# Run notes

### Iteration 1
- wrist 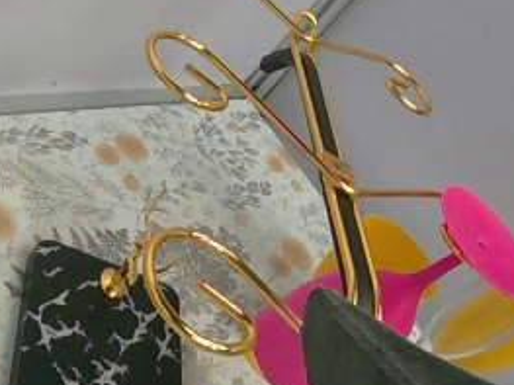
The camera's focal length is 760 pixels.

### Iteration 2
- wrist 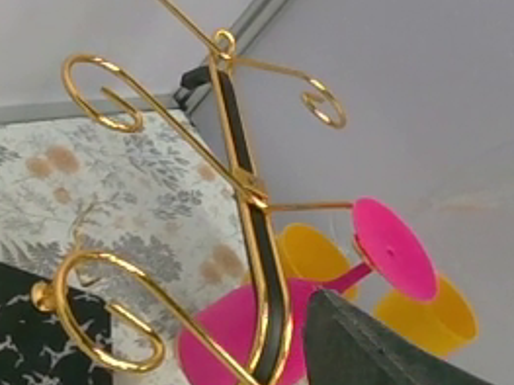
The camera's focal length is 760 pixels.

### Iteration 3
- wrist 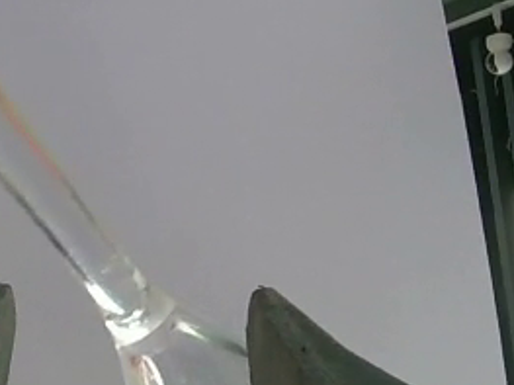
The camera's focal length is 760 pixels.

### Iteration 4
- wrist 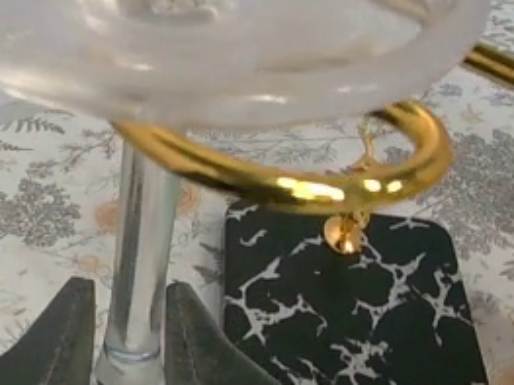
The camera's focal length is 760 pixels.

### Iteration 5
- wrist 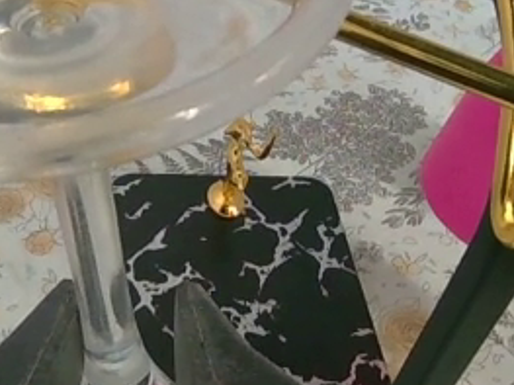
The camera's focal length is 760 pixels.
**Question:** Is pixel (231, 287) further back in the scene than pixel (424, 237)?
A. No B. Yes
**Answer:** A. No

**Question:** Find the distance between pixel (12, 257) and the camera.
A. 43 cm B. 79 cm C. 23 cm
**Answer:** A. 43 cm

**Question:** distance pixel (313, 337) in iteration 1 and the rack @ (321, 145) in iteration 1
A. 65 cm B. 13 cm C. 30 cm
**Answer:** C. 30 cm

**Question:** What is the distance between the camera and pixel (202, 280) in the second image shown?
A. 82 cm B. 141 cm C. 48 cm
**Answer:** A. 82 cm

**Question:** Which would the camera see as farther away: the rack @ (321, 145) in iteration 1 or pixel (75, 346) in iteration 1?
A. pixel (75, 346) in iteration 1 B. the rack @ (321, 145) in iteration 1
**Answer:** A. pixel (75, 346) in iteration 1

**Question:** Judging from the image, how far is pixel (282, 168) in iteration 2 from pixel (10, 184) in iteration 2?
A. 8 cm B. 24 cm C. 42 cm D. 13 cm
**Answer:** C. 42 cm

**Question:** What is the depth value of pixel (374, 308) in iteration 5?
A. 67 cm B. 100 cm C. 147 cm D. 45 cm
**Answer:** D. 45 cm

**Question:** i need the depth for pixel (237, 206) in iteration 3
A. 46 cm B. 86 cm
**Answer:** B. 86 cm

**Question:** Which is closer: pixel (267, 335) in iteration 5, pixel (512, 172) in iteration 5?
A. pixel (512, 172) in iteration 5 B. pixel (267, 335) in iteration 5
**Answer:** A. pixel (512, 172) in iteration 5

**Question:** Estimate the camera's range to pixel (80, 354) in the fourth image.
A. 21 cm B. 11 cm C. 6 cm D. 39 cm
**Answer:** B. 11 cm

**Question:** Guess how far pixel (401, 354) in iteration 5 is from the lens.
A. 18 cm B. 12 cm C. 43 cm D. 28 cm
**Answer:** C. 43 cm

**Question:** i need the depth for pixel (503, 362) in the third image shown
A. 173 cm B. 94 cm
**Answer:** B. 94 cm

